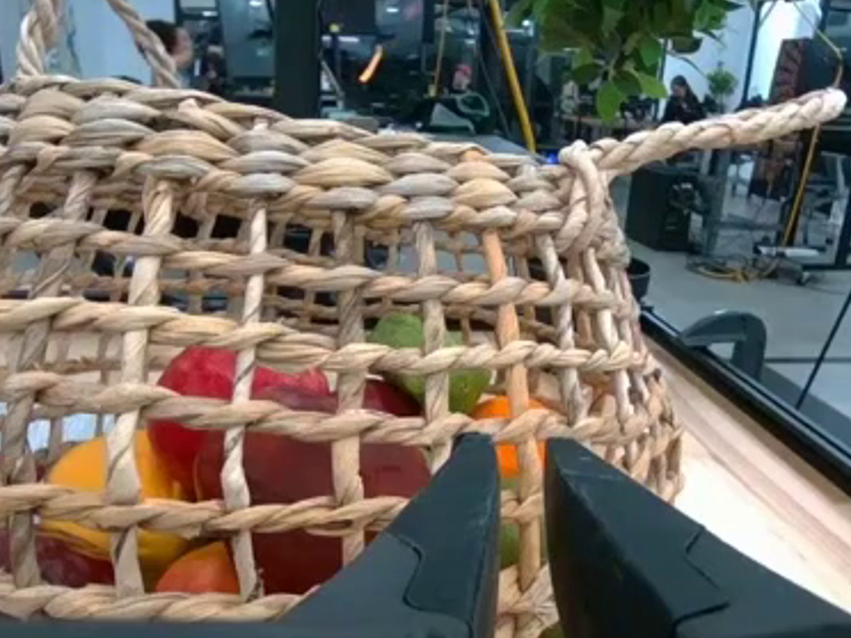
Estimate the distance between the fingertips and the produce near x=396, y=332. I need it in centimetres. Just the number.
10.1
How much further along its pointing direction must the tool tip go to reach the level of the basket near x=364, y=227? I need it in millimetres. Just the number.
105
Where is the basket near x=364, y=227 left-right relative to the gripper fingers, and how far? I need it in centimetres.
3.7 left
